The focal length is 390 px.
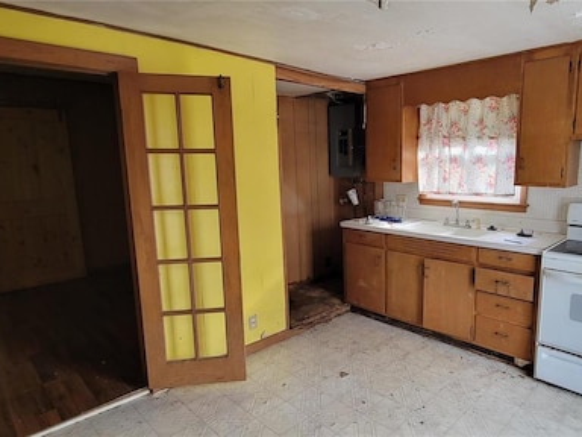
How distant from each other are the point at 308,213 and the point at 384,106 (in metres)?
1.50

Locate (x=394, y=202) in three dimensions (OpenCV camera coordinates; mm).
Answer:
(1011, -153, 3673)

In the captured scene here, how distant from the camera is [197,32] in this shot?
235 centimetres

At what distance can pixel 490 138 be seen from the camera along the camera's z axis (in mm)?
2909

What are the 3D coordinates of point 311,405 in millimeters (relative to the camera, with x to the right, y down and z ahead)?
(135, 1104, 2330)

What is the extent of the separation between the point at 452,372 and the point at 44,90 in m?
5.08

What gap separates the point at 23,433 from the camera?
2.36 metres

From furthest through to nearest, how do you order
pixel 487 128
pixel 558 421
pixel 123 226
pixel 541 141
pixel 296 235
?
pixel 123 226 → pixel 296 235 → pixel 487 128 → pixel 541 141 → pixel 558 421

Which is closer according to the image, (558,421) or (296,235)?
(558,421)

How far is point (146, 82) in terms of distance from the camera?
236 centimetres

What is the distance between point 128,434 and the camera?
7.42 feet

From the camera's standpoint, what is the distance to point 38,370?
3.00 metres

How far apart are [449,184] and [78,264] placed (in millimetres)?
4448

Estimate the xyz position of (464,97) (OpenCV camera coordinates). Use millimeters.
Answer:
(1325, -918, 2823)

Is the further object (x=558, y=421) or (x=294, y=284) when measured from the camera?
(x=294, y=284)

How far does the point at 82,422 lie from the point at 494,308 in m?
2.62

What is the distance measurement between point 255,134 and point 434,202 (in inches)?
66.8

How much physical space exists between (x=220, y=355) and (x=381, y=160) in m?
2.10

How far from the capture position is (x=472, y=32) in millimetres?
2105

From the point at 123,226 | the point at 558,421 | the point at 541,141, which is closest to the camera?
the point at 558,421

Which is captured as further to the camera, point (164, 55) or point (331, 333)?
point (331, 333)

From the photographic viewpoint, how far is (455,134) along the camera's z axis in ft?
10.3

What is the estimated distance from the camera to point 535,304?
7.66 feet
